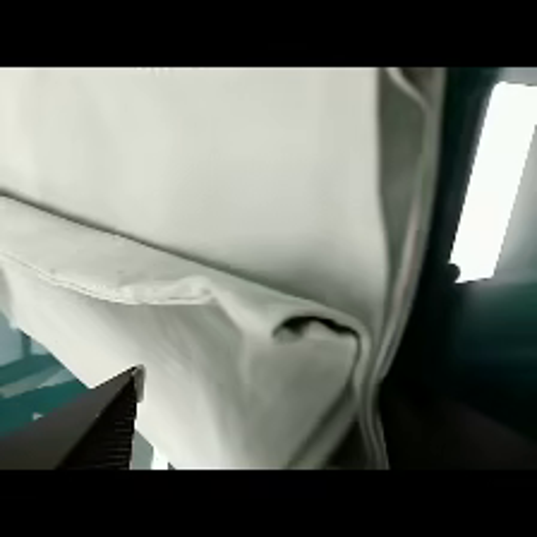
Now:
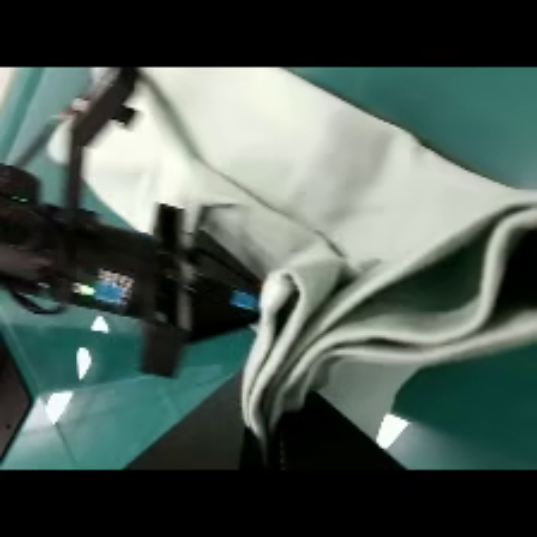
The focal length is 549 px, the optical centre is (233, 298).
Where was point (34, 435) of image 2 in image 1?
out of view
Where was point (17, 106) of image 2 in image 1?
out of view
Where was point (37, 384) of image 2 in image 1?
out of view
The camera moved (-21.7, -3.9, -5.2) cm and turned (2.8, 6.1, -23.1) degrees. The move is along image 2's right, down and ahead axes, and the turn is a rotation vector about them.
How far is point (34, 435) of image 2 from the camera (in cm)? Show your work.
Match in image 1: out of view, so can't triangulate
Depth ≈ 61.4 cm
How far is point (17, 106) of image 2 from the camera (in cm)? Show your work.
Match in image 1: out of view, so can't triangulate
Depth ≈ 68.2 cm
